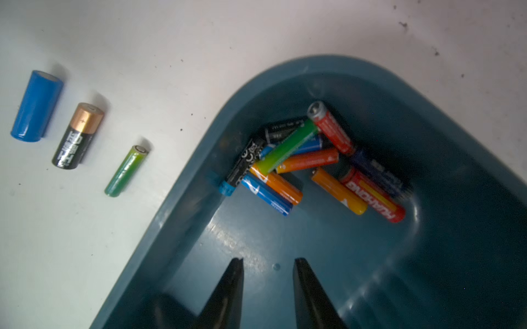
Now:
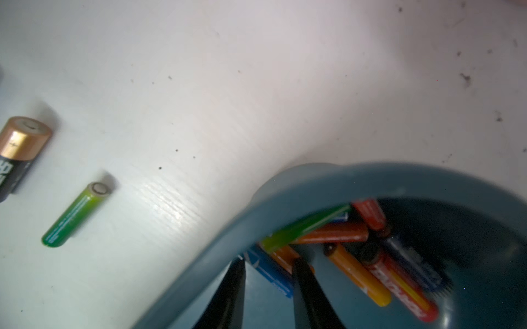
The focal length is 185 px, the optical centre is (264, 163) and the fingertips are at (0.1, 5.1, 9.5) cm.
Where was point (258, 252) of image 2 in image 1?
[257, 180]
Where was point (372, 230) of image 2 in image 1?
[342, 152]
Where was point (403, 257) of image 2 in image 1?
[369, 170]
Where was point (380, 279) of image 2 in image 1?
[354, 190]
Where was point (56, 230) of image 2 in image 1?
[114, 182]
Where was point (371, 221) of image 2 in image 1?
[338, 143]
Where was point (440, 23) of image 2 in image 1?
out of view
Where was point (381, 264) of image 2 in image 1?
[353, 177]
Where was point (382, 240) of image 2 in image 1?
[351, 158]
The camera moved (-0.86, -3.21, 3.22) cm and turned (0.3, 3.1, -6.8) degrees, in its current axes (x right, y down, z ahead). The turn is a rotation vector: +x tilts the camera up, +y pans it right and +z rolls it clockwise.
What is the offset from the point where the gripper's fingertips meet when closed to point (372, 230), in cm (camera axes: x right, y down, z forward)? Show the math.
Match in image 1: (342, 152)
Lens distortion: small
With the camera's turn undone = (342, 152) rotated by (-0.3, -3.1, 6.8) degrees = (331, 162)
Shift in y = 162 - 230 = -68 px
Pixels from centre = 162 - 163 = -1 px
Depth = (focal length × move down - pixels from centre × move ahead) / shift = (185 × (-3.21) - (-1) × 3.22) / (-68) = (-593.85 - (-3.22)) / (-68) = -590.63 / (-68) = 8.7 cm
Right of the camera ≈ 5.1 cm
Down from the camera ≈ 2.9 cm
Offset = (right, down, depth) - fingertips = (5.1, 2.9, 8.7) - (0.1, 5.1, 9.5) = (5.0, -2.2, -0.8) cm
Between the fingers? no
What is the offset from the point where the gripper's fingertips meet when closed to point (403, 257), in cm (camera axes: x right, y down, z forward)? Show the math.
Match in image 1: (369, 170)
Lens distortion: small
With the camera's turn undone = (369, 170) rotated by (-0.3, -3.1, 6.8) degrees = (355, 182)
Shift in y = 182 - 257 = -75 px
Pixels from centre = 182 - 163 = 19 px
Depth = (focal length × move down - pixels from centre × move ahead) / shift = (185 × (-3.21) - 19 × 3.22) / (-75) = (-593.85 - 61.18) / (-75) = -655.03 / (-75) = 8.7 cm
Right of the camera ≈ 6.6 cm
Down from the camera ≈ 4.1 cm
Offset = (right, down, depth) - fingertips = (6.6, 4.1, 8.7) - (0.1, 5.1, 9.5) = (6.5, -1.0, -0.8) cm
Between the fingers? no
